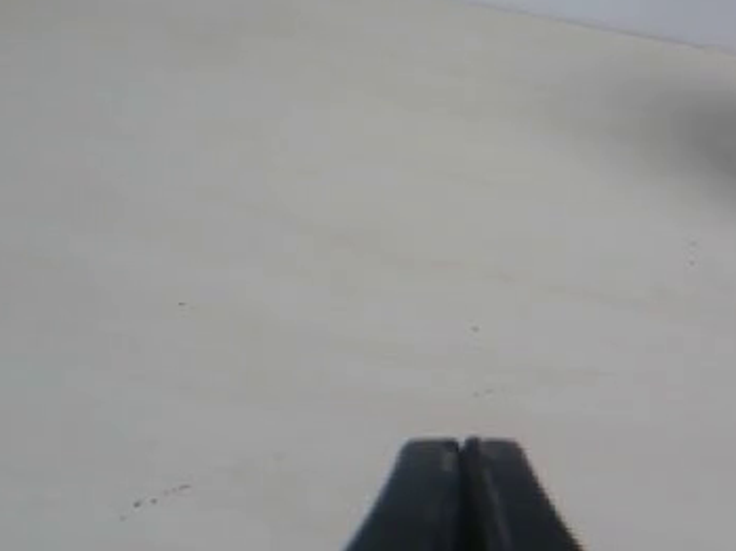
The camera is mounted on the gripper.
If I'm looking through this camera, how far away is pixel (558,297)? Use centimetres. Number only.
43.1

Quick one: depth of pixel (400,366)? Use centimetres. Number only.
38.9

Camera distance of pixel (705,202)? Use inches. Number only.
19.8

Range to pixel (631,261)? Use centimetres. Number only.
45.7

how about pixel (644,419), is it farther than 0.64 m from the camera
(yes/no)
no

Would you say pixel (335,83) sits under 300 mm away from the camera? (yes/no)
no

